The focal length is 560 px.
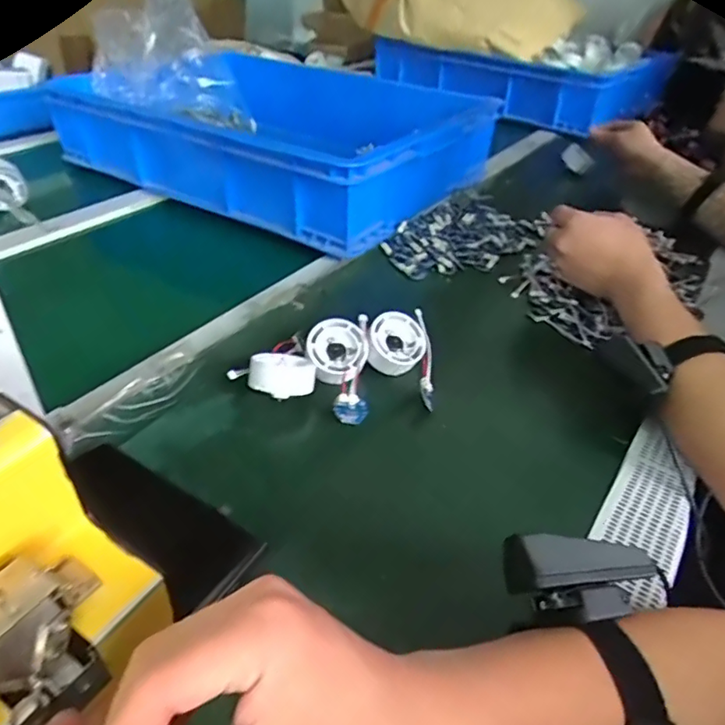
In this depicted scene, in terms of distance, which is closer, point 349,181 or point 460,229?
point 349,181

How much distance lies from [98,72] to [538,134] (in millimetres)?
874

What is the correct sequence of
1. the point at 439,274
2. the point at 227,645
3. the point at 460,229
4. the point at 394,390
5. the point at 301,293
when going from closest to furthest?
the point at 227,645, the point at 394,390, the point at 301,293, the point at 439,274, the point at 460,229

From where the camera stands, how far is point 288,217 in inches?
27.08

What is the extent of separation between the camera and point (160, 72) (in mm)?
897

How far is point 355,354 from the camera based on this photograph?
49.7 cm

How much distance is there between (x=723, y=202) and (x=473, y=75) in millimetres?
652

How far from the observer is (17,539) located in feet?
0.827

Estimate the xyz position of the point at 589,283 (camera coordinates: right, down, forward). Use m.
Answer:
(0.233, -0.081, 0.570)

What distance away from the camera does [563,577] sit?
0.270 meters

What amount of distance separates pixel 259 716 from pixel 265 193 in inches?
23.94

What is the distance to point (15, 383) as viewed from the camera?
0.375m

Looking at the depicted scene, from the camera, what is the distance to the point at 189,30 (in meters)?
0.907

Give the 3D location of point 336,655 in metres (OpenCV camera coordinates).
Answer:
(-0.010, 0.109, 0.207)

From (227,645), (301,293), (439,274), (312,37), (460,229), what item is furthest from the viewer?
(312,37)

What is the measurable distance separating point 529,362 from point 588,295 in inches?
5.56

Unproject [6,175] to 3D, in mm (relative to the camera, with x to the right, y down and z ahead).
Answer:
(-482, -254, 754)

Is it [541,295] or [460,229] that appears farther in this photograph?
[460,229]

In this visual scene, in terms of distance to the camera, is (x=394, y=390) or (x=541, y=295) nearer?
(x=394, y=390)

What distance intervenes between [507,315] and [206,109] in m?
0.652

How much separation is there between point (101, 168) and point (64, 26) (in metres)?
1.706

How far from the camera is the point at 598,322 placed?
60.4 centimetres

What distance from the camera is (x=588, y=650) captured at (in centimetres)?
25.6
